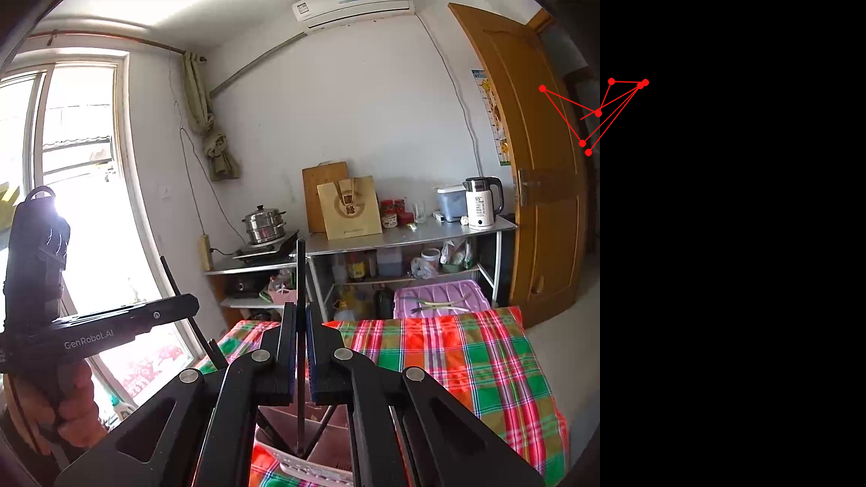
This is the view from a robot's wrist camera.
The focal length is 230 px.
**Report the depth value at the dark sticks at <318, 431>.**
~0.19 metres

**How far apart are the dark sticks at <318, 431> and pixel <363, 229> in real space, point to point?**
~1.13 metres

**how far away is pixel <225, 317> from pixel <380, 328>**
~1.32 metres

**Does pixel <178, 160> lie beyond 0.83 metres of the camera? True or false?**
true

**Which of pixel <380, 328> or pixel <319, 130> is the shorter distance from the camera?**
pixel <380, 328>

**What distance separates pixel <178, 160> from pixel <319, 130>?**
~0.96 metres

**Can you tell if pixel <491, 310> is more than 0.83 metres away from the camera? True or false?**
false

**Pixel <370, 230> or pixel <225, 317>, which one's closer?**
pixel <370, 230>

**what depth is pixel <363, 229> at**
~1.23 metres

